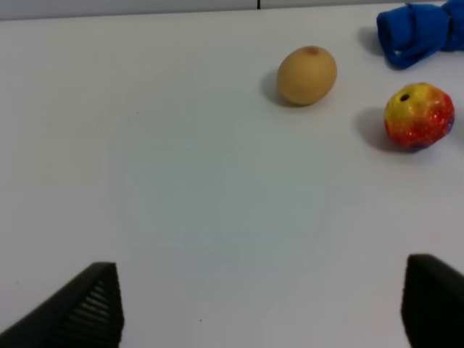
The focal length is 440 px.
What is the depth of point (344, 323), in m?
0.370
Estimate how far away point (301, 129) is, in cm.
51.2
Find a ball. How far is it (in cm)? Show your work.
Position in the image: (420, 117)
Endpoints: (395, 93), (440, 138)
Size in the image = sqrt((440 - 395)^2 + (138 - 93)^2) = 64 px
Actual size: about 6.4 cm
Distance = focal length * actual size / size in the image = 440 * 6.4 / 64 = 44.0 cm
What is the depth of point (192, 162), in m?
0.482
